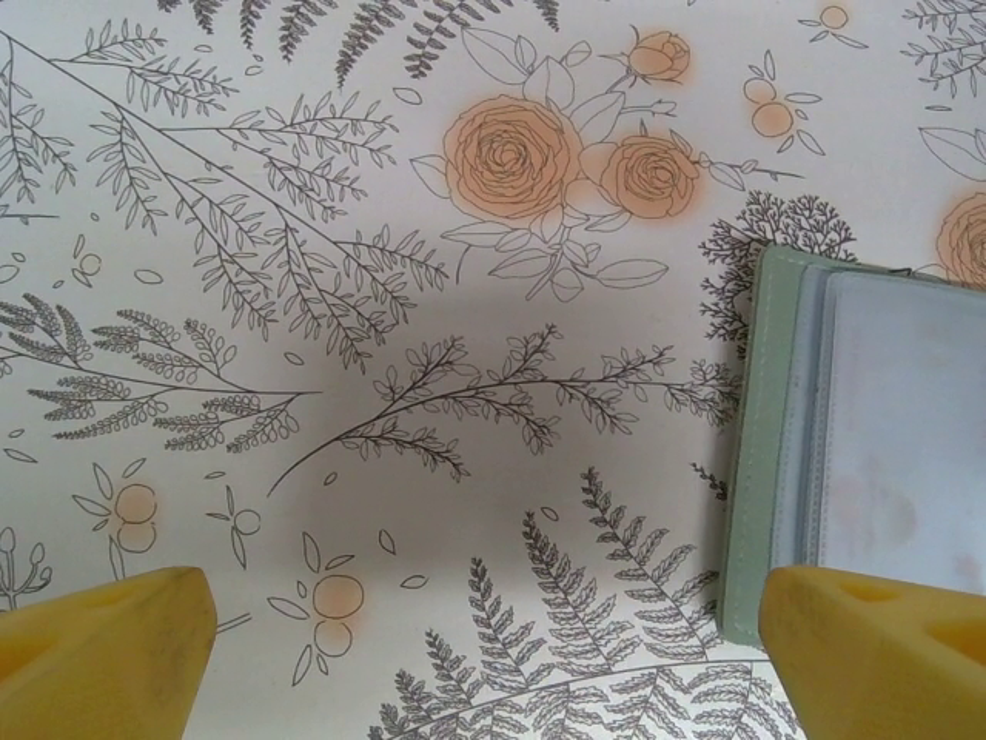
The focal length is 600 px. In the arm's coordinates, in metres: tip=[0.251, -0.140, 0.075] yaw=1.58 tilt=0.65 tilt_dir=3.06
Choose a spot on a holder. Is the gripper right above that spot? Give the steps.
Holder: at (755, 447)
Spot straight below the gripper: (491, 552)
Offset right in the image ≈ 0.070 m
Offset up in the image ≈ 0.025 m
Image right, in the arm's axes = (cos(yaw), sin(yaw)) = (cos(1.58), sin(1.58)) = (-0.009, 1.000)
Image up, in the arm's axes = (-sin(yaw), cos(yaw)) = (-1.000, -0.009)
Move = offset right · image right + offset up · image up = 0.070 · (-0.009, 1.000) + 0.025 · (-1.000, -0.009) = (-0.026, 0.070) m
Target = tip + move = (0.251, -0.140) + (-0.026, 0.070) = (0.225, -0.070) m
Length of the move = √((-0.026)² + 0.070²) = 0.075 m
Lined up (within 0.02 m)? 0.075 ≥ 0.02, so no
